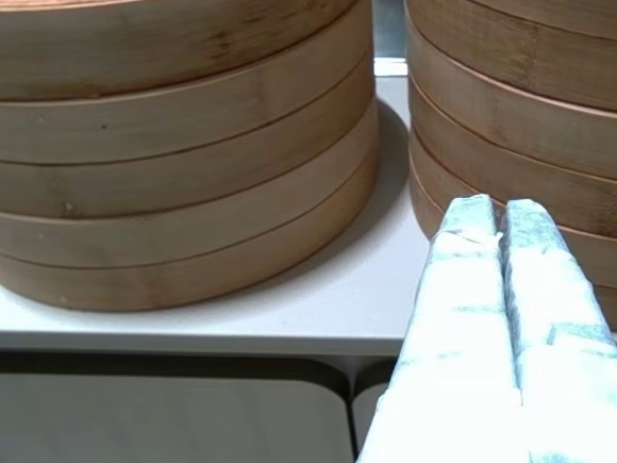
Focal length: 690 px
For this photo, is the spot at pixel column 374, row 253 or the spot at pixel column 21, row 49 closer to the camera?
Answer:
the spot at pixel column 21, row 49
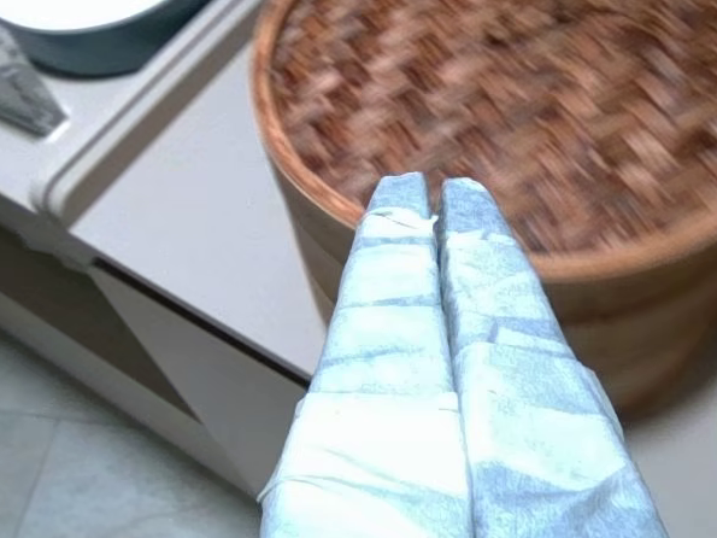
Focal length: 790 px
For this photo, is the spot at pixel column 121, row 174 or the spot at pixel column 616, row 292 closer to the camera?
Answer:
the spot at pixel column 616, row 292
